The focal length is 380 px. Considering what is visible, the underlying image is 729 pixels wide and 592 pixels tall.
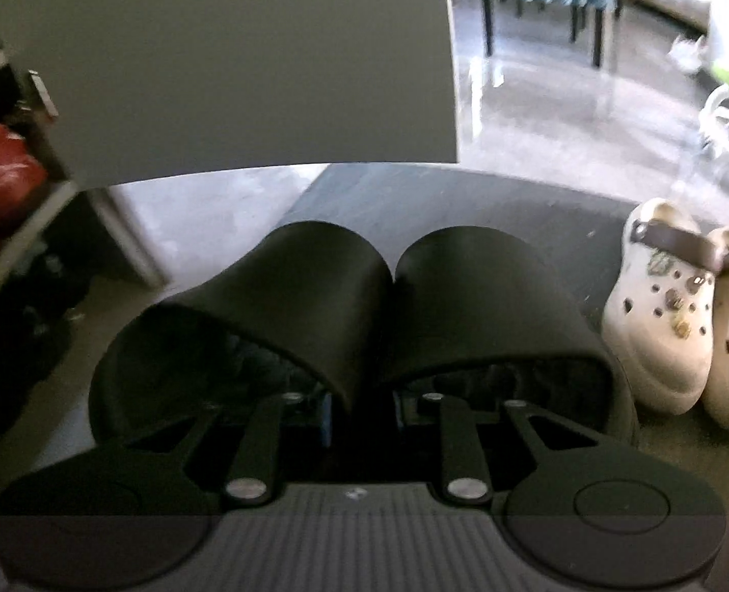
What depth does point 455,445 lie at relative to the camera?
0.233 ft

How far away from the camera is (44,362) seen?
40.7cm

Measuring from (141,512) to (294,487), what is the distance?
27 mm

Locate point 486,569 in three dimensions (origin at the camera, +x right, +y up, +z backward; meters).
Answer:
(0.016, -0.036, -0.039)

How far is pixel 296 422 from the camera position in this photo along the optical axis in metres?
0.087

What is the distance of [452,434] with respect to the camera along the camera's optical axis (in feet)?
0.245

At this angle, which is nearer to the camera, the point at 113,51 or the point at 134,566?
the point at 134,566

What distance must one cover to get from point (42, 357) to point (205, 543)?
1.908 ft

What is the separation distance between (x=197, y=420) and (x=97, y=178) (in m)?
0.448

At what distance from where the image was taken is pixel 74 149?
0.336m

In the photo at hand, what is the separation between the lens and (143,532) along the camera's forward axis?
0.138 ft

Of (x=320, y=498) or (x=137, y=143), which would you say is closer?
(x=320, y=498)

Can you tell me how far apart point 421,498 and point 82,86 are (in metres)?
0.459

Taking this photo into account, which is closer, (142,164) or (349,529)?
(349,529)

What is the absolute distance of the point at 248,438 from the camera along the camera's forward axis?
0.072 metres

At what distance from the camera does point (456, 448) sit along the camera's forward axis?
69mm

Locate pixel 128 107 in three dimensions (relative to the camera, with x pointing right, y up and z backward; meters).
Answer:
(-0.242, 0.197, -0.305)
